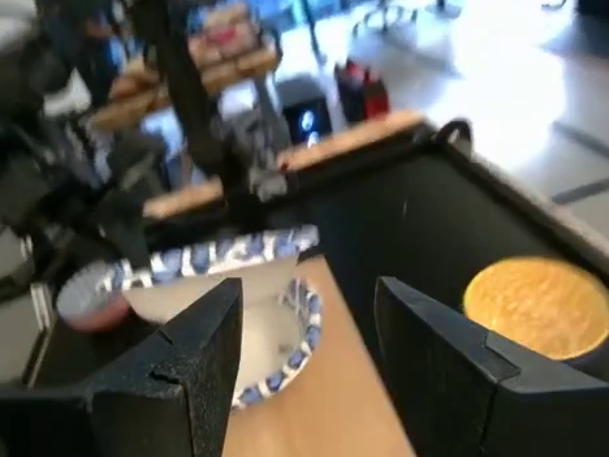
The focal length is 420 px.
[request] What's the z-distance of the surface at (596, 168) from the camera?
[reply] Around 175 cm.
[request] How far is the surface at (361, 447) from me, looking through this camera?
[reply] Roughly 32 cm from the viewpoint.
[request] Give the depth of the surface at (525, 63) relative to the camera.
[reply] Roughly 261 cm.
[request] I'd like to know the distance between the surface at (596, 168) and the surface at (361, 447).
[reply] Roughly 186 cm.
